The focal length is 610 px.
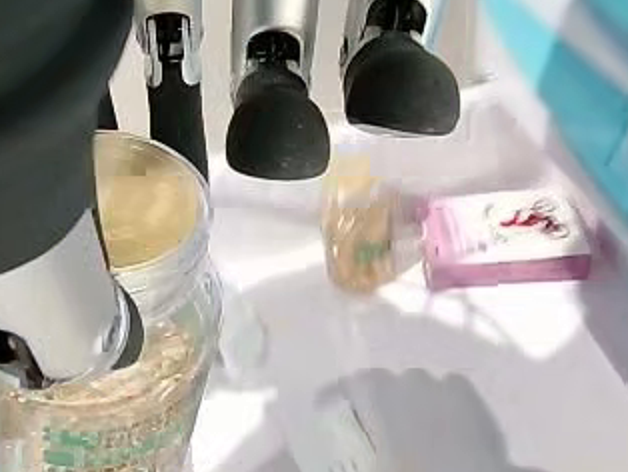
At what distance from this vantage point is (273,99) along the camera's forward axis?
0.12 metres

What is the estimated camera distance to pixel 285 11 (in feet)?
0.40

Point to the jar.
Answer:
(95, 393)

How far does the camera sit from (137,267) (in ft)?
0.34

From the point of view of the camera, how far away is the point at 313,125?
0.12 metres

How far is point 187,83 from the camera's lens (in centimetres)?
12.5

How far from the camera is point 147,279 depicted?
0.10 meters

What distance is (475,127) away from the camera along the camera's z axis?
467 millimetres
